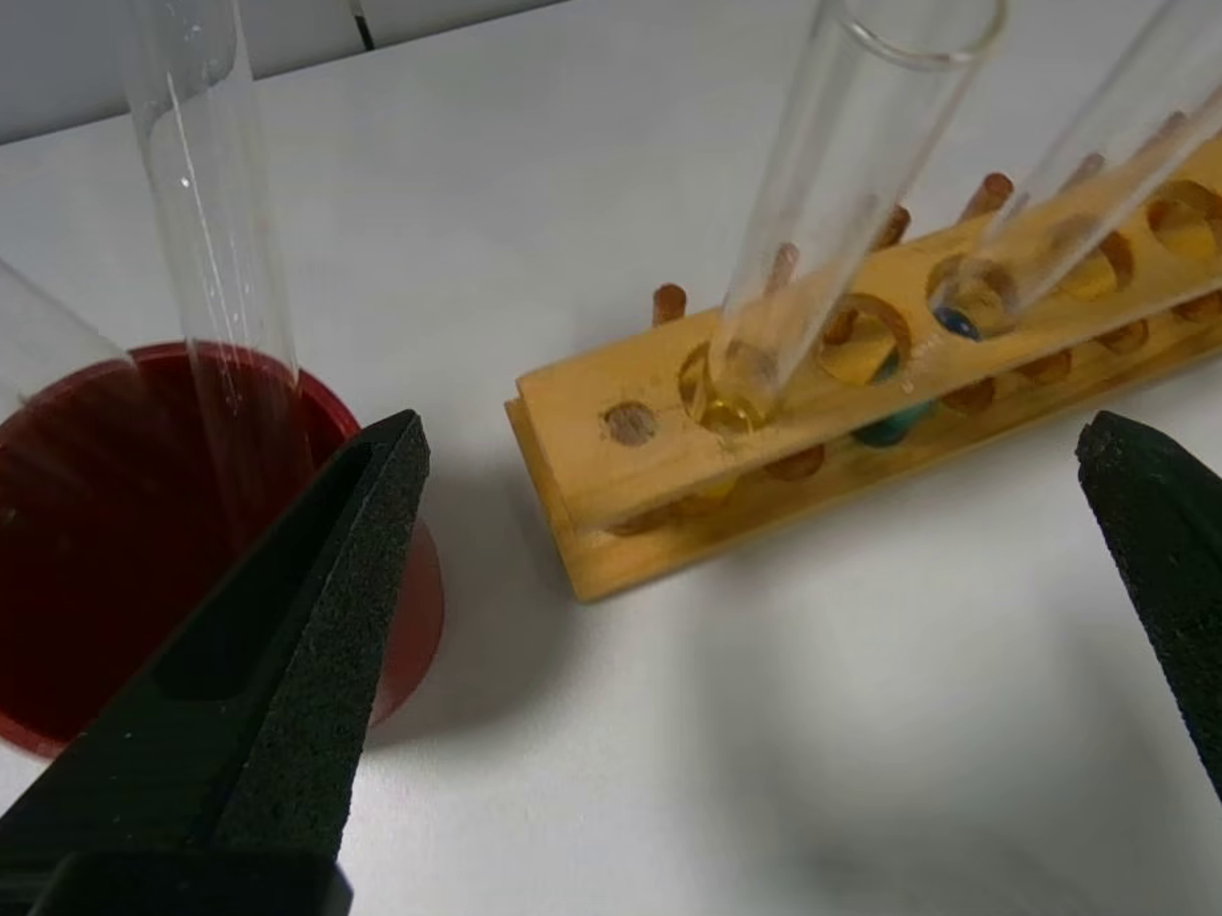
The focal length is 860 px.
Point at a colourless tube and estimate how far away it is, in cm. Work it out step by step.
Location: (182, 39)
Endpoints: (170, 272), (278, 252)
Apparent span = sqrt((278 - 170)^2 + (272 - 252)^2) = 110 px
Physical span ≈ 3.5 cm
Depth = focal length * physical span / apparent span = 860 * 3.5 / 110 = 27.4 cm
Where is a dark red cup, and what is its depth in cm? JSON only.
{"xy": [83, 541], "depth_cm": 18.4}
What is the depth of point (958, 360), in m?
0.185
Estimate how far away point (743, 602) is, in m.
0.254
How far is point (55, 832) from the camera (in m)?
0.063
